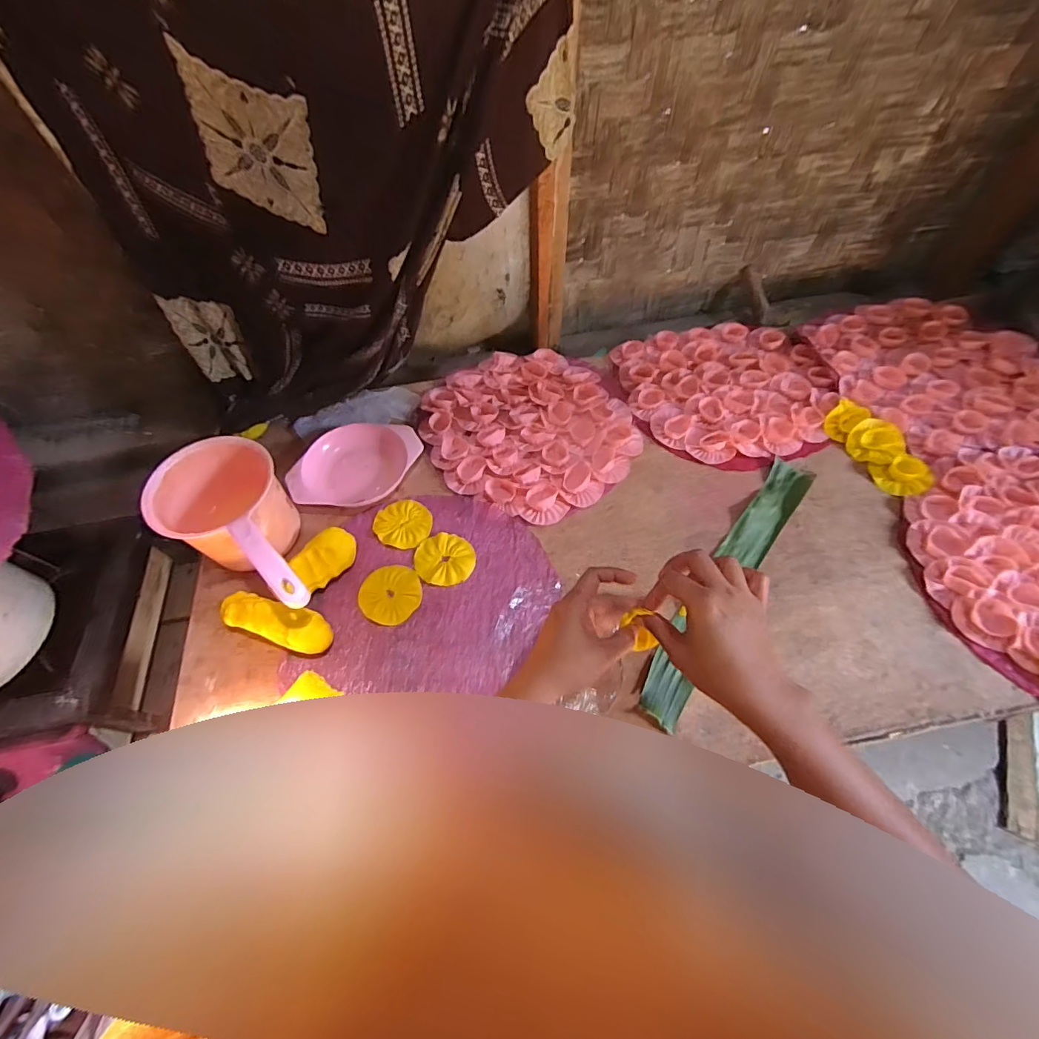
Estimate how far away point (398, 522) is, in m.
0.638
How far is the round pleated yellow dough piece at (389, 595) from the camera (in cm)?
58.3
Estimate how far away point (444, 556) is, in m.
0.612
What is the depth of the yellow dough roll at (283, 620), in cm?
55.6
